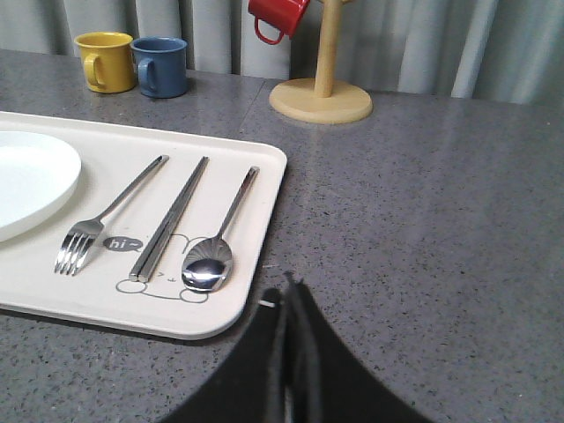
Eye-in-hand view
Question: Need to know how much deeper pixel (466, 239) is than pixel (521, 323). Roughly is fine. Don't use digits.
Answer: eight centimetres

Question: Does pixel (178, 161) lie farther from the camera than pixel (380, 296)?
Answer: yes

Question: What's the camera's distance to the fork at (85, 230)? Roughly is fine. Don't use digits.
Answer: thirty-four centimetres

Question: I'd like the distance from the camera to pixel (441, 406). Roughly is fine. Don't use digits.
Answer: twenty-six centimetres

